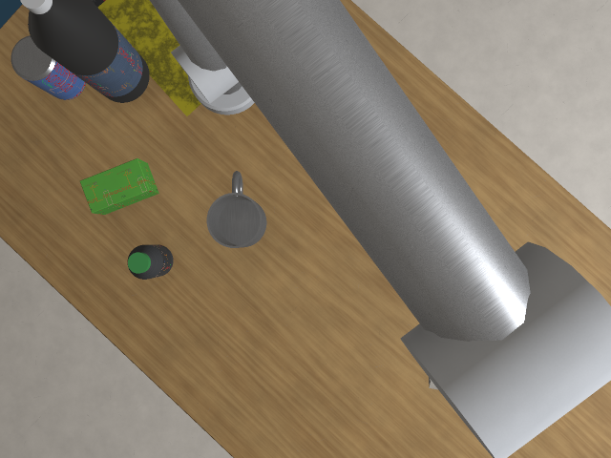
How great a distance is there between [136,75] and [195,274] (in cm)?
32.0

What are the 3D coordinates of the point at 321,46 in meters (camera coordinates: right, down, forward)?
(0.008, -0.089, 0.286)

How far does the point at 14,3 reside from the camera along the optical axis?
4.310 feet

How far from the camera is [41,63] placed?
81.7cm

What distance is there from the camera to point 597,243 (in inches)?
36.59

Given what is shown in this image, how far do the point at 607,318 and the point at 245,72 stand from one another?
0.229m

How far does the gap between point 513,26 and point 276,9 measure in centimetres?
162.5

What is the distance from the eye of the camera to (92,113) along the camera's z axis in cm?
93.8

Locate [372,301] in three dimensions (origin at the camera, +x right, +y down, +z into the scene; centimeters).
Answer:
(10.6, 11.6, 92.9)

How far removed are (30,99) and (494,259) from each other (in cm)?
86.3

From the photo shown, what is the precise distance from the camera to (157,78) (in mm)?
938

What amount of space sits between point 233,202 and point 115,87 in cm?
24.8

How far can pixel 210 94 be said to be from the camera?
0.811 m

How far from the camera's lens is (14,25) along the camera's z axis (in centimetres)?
94.2

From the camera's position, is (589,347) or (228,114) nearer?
(589,347)

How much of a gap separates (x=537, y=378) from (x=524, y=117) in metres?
1.530

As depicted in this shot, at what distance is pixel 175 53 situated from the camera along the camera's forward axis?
795mm

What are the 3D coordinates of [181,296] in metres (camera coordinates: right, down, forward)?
(-0.199, 0.108, 0.930)

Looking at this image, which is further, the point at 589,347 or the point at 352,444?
the point at 352,444

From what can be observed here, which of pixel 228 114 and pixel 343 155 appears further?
pixel 228 114

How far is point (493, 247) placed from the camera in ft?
1.040
